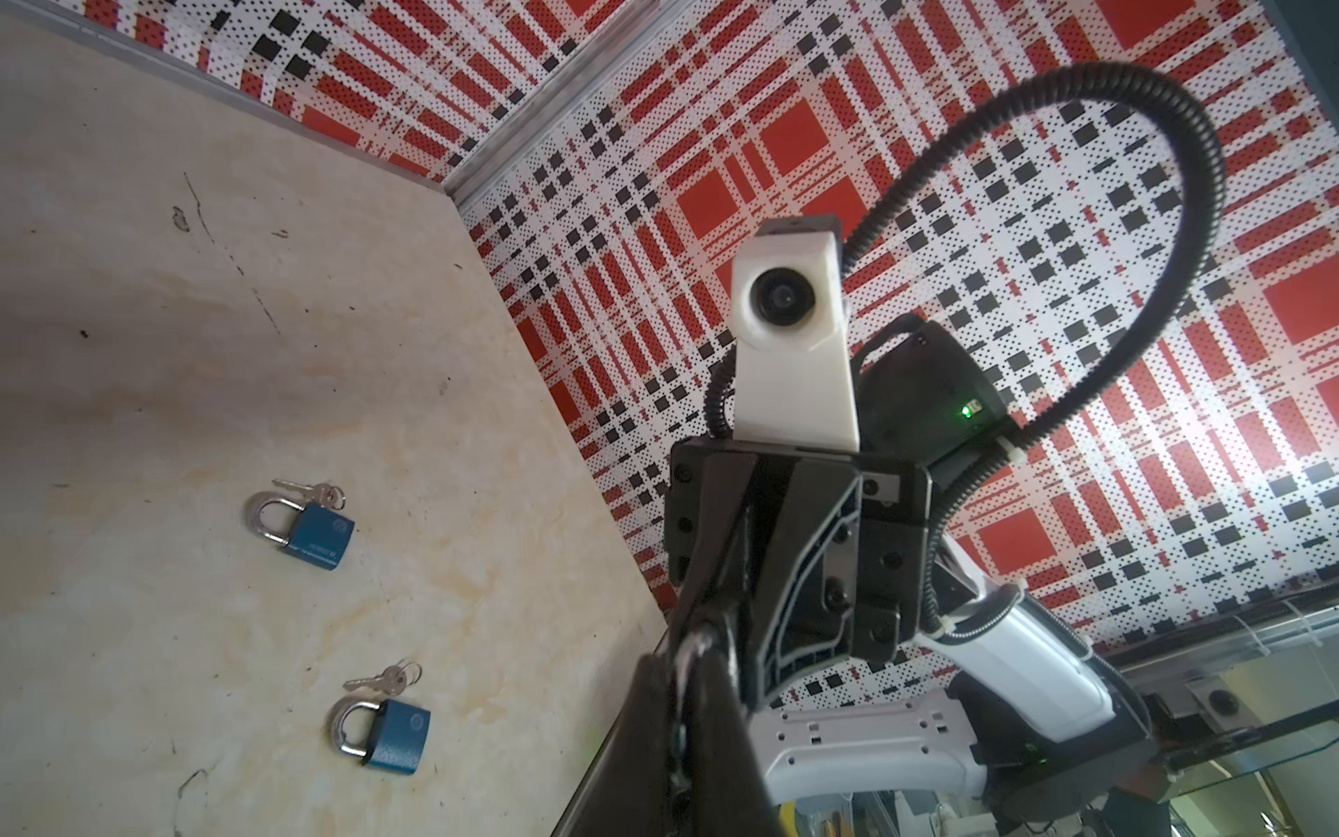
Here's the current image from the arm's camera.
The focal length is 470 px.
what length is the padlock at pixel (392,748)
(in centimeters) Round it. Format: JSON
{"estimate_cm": 6}
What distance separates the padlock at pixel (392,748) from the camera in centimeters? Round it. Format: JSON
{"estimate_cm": 32}
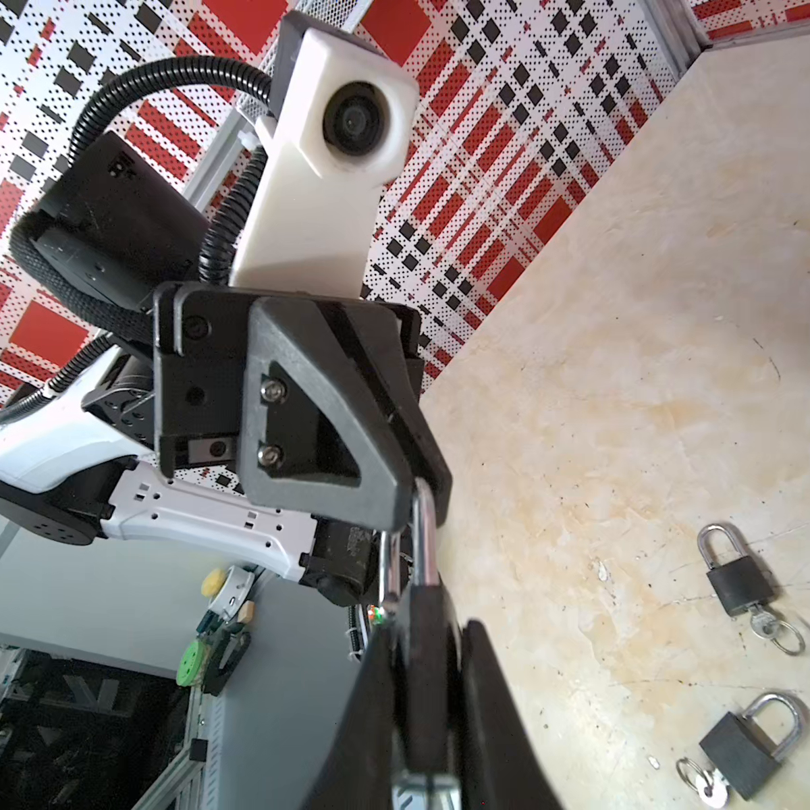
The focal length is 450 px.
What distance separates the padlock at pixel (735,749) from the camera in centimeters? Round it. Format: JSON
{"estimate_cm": 28}
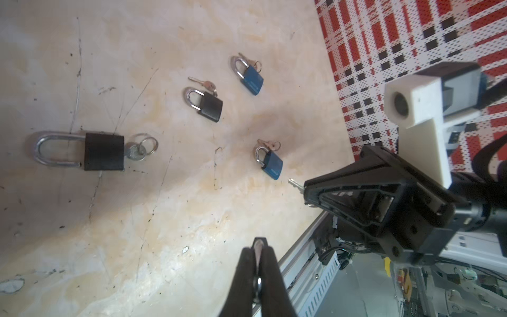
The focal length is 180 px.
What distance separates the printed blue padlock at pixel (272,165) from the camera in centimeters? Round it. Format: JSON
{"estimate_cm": 31}
